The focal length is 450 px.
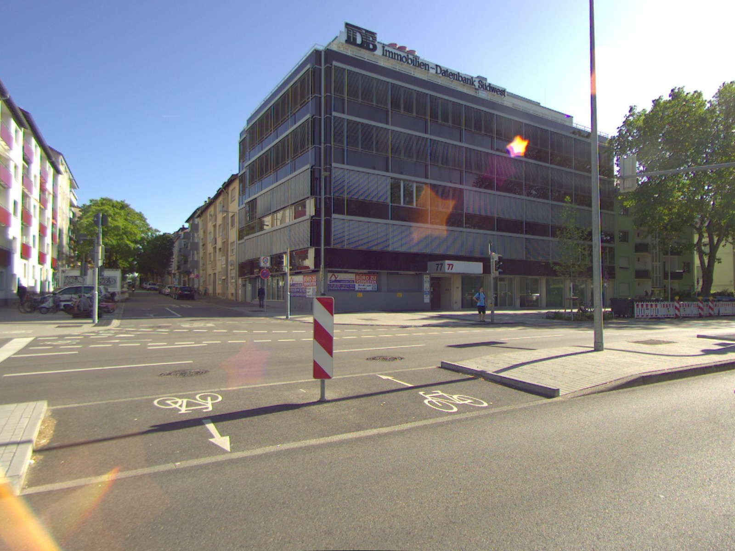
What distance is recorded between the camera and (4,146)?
108 feet

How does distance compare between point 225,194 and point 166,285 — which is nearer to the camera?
point 225,194

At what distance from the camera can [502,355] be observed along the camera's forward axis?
8.60 meters

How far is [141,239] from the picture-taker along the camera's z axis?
61.8 metres

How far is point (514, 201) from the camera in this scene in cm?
3942

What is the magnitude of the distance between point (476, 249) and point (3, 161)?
120 feet

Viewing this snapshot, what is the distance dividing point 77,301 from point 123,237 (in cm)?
4082

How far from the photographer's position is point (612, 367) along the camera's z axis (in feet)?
24.8

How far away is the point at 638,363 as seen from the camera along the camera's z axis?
7844mm

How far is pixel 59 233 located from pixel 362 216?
158 feet

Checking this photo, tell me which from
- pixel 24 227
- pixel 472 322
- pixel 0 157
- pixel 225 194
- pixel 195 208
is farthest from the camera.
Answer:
pixel 195 208

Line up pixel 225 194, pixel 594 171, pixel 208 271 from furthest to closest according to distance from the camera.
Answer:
1. pixel 208 271
2. pixel 225 194
3. pixel 594 171

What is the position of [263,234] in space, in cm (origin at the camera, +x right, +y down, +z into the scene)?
(-859, -321, 3713)

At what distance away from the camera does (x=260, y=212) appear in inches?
1494

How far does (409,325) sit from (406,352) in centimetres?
830

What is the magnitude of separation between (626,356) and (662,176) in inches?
1426

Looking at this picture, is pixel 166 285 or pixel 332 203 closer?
pixel 332 203

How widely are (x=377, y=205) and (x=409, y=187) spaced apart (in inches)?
192

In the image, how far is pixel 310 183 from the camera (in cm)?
2998

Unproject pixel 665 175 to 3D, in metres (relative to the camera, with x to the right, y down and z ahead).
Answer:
(23.84, -7.67, 36.62)

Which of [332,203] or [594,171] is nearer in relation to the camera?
[594,171]

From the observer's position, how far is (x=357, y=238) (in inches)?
1210

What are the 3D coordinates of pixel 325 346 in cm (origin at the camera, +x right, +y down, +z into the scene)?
(-53, 87, 576)
